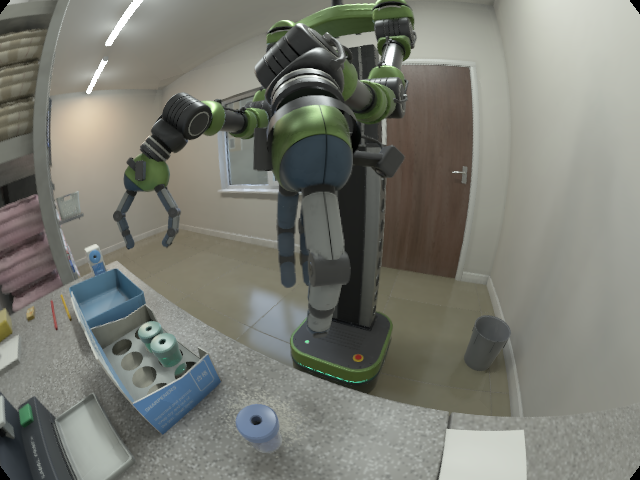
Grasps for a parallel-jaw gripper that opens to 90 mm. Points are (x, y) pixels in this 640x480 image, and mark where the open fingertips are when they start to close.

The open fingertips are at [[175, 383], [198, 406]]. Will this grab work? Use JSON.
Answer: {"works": true}

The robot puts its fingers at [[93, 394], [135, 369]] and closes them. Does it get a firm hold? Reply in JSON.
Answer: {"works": true}

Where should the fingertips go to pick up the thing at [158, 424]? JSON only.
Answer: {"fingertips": [[94, 388], [127, 363]]}

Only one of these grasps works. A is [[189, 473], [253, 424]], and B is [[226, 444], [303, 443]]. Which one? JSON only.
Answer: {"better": "B", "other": "finger_hits_object"}

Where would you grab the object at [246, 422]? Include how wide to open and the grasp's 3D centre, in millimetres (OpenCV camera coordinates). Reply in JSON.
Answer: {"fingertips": [[234, 444], [290, 422]], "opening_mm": 59, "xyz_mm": [-53, 180, 162]}

